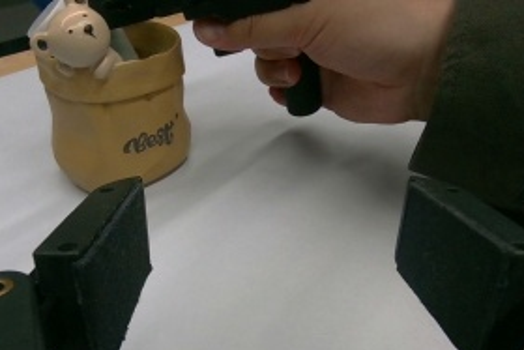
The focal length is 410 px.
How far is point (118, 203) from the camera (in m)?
0.10
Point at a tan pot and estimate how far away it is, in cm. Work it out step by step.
Position in the image: (120, 116)
Opposite edges: (53, 120), (182, 96)
Size in pixels = sqrt((182 - 53)^2 + (120 - 96)^2) = 131 px
Actual size: about 7.3 cm
Distance from the camera = focal length * actual size / size in pixels = 410 * 7.3 / 131 = 22.8 cm
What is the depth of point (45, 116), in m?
0.32
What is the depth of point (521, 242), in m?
0.08
